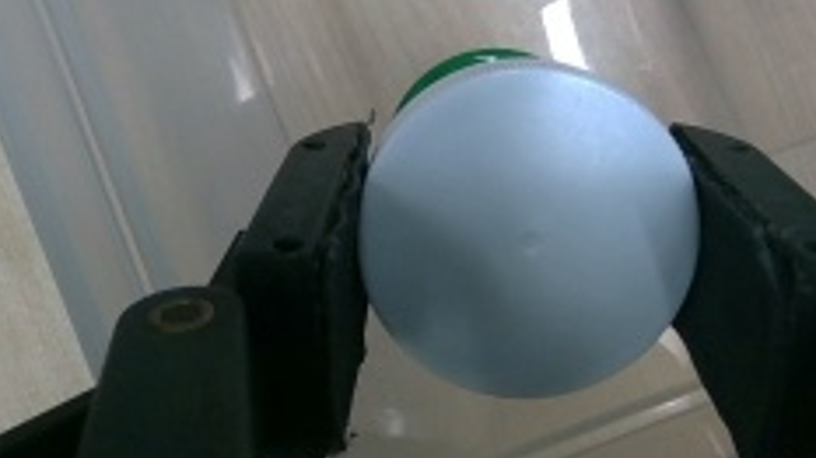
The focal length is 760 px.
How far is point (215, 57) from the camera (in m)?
0.17
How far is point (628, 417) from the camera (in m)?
0.18
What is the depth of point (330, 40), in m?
0.17
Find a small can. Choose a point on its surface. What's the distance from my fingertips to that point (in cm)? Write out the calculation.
Where the fingertips would meet: pixel (510, 194), depth ≈ 11.2 cm
Small can: pixel (523, 249), depth ≈ 8.7 cm
Forward = object depth - fingertip depth = 8.7 - 11.2 = -2.5 cm
Right of the fingertips ≈ 0.0 cm
Down from the fingertips ≈ 0.5 cm
Distance = √(forward² + right² + down²) = √((-2.5)² + 0.0² + 0.5²) = 2.5 cm
